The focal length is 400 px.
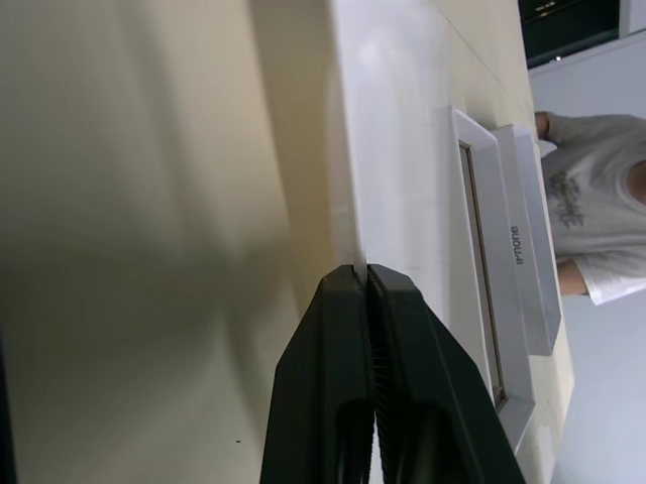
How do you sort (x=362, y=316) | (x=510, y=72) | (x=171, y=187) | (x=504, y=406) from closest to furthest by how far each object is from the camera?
(x=362, y=316) < (x=171, y=187) < (x=504, y=406) < (x=510, y=72)

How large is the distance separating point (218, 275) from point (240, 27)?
0.073 meters

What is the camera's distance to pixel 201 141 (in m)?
0.099

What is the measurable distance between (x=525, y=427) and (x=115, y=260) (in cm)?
29.4

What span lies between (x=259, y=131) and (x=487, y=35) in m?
0.397

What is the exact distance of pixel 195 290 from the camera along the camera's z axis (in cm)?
9.3

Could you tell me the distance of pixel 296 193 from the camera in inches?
4.90

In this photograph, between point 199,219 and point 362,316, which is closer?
point 362,316

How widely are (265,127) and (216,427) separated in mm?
82

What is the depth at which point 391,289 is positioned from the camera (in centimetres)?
7.7

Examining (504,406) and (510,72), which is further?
(510,72)

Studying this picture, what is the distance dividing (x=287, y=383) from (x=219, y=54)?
0.089 m

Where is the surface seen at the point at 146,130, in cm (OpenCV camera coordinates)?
(-3.9, -2.5, 8.7)

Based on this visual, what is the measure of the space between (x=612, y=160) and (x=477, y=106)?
840 millimetres

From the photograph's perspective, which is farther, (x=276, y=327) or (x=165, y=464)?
(x=276, y=327)

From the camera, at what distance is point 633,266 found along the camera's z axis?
945 millimetres

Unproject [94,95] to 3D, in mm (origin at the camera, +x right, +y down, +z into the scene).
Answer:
(-46, -30, 79)

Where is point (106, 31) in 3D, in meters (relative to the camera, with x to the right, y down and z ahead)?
(-0.046, -0.045, 0.083)

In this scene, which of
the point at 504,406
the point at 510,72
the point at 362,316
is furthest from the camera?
the point at 510,72

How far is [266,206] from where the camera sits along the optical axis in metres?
0.114

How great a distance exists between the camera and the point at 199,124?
0.099m

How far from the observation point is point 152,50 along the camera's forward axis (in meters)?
0.091

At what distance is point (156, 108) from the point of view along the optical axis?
90 millimetres
